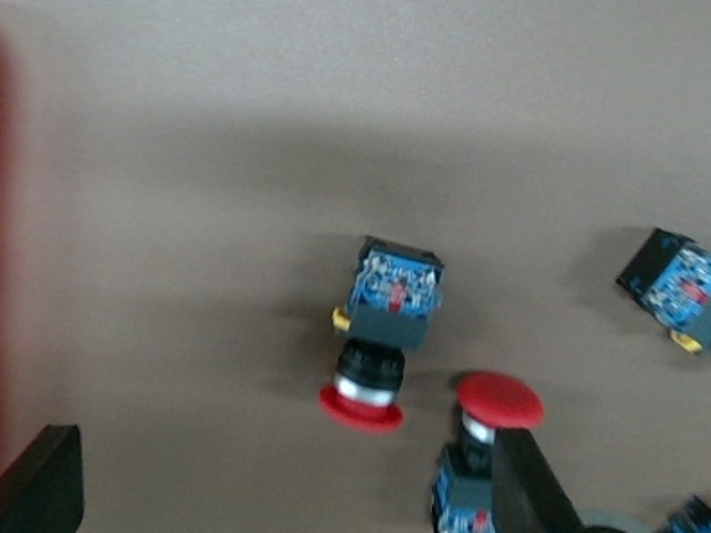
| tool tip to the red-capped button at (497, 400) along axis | 143 mm |
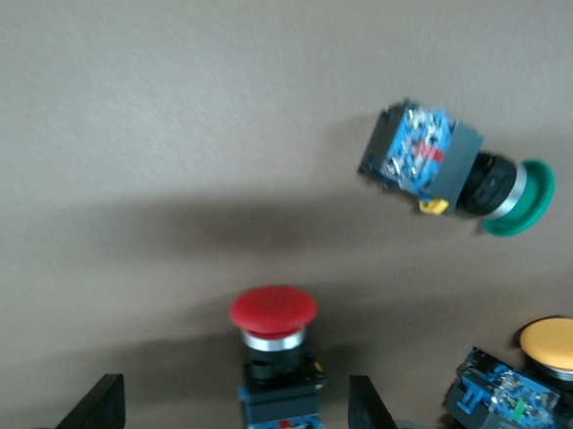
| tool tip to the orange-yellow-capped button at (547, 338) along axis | 38 mm |
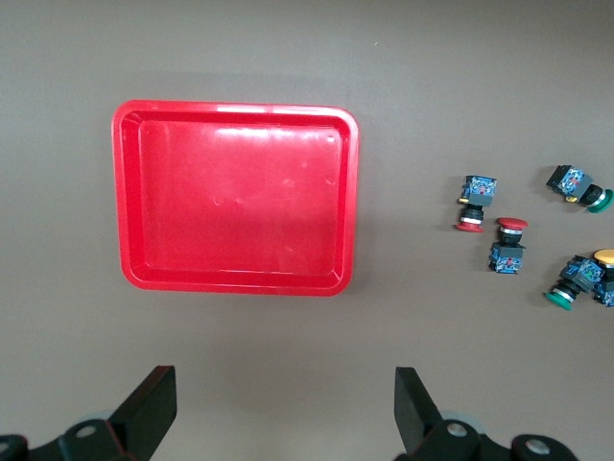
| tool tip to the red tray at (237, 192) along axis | 385 mm |
